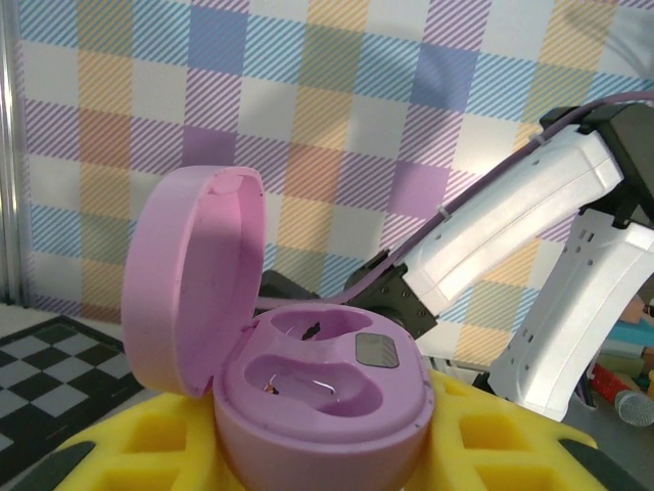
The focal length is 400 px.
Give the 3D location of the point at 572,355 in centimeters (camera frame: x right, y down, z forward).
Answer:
(22.0, 9.5, 34.7)

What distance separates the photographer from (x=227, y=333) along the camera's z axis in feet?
0.29

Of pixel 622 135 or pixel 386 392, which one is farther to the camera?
pixel 622 135

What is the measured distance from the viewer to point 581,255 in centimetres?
34.3

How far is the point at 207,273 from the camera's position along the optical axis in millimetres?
86

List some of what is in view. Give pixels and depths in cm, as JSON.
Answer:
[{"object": "purple charging case", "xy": [320, 381], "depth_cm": 7.4}]

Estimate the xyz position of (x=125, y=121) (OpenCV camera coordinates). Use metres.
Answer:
(-0.323, -0.207, 0.656)

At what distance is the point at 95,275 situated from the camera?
738 mm

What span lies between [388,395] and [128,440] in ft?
0.14

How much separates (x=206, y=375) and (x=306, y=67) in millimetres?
626

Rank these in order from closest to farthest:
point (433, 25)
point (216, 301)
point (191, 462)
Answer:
1. point (191, 462)
2. point (216, 301)
3. point (433, 25)

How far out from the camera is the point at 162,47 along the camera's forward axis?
2.040 ft

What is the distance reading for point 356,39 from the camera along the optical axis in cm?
60.6

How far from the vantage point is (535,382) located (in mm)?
354

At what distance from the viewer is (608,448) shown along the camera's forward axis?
0.57 m

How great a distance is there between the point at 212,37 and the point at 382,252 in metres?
0.47

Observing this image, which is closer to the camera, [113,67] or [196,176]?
[196,176]

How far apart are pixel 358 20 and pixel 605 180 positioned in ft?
1.47
